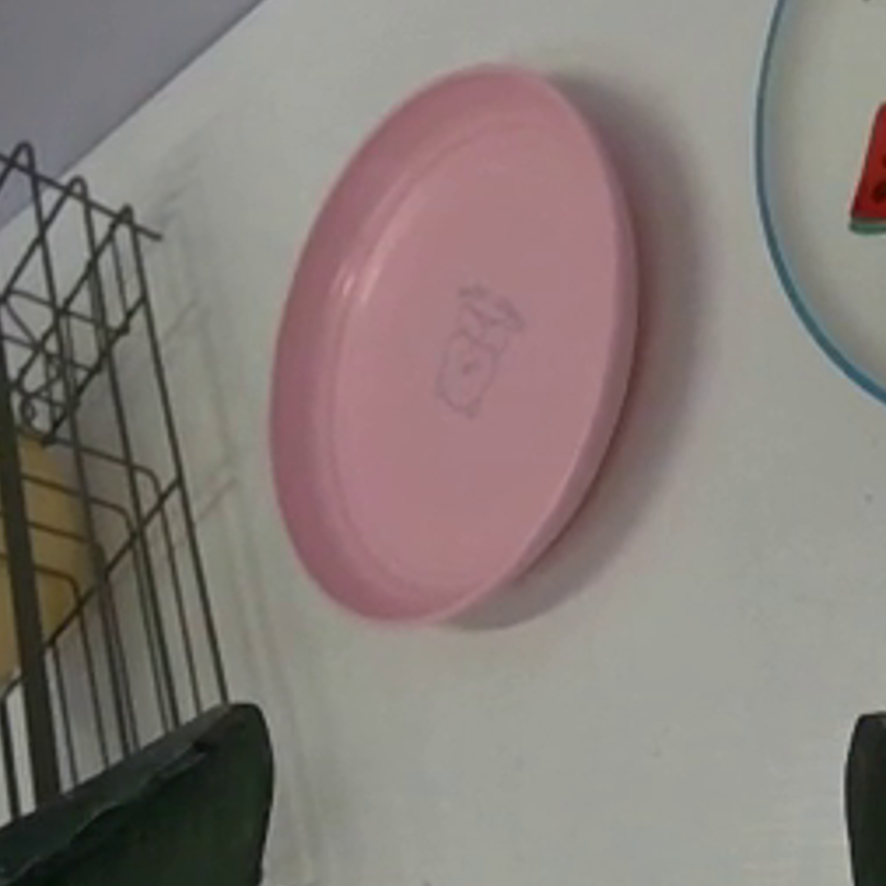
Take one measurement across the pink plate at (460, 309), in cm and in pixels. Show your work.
Physical size ≈ 19.5 cm
Edge pixels: (374, 619), (536, 79)
Size in the image = sqrt((536 - 374)^2 + (619 - 79)^2) = 564 px
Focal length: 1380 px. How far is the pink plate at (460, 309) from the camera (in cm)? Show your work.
Distance = focal length * physical size / size in the image = 1380 * 19.5 / 564 = 47.7 cm
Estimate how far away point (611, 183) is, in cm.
42.3
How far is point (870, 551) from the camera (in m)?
0.367
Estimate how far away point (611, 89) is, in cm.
46.6
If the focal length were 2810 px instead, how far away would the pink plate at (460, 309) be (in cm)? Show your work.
Distance = focal length * physical size / size in the image = 2810 * 19.5 / 564 = 97.2 cm
